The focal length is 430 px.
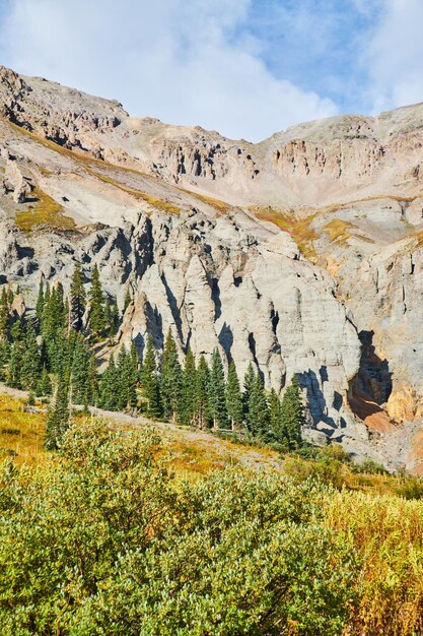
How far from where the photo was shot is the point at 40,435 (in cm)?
4409

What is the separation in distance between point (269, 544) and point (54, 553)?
247 inches

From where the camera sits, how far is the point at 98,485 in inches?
572

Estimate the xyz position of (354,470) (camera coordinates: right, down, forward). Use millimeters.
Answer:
(20441, 21818, 62094)

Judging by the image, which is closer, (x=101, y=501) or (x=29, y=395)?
(x=101, y=501)

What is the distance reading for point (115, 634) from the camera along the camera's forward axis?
10.5 metres

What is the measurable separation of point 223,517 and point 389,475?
2254 inches

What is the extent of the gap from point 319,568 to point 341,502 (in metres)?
8.15

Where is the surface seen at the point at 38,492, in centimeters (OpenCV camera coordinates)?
(-655, 657, 1641)

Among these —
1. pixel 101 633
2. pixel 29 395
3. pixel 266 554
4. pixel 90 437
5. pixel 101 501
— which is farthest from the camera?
pixel 29 395

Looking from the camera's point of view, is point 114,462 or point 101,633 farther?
point 114,462

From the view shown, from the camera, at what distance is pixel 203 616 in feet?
31.9

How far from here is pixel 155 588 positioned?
10.7 m

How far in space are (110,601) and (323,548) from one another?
575cm

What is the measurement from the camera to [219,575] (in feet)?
35.4

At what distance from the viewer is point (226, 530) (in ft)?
44.1

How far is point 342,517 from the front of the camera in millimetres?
18312

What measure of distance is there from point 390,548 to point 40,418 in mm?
44677

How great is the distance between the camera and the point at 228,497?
15383mm

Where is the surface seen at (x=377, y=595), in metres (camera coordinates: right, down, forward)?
(4.88, 8.13, 12.73)

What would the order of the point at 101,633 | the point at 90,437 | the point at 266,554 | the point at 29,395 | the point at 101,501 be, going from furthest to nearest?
the point at 29,395
the point at 90,437
the point at 101,501
the point at 266,554
the point at 101,633

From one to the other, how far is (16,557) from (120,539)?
3048 mm
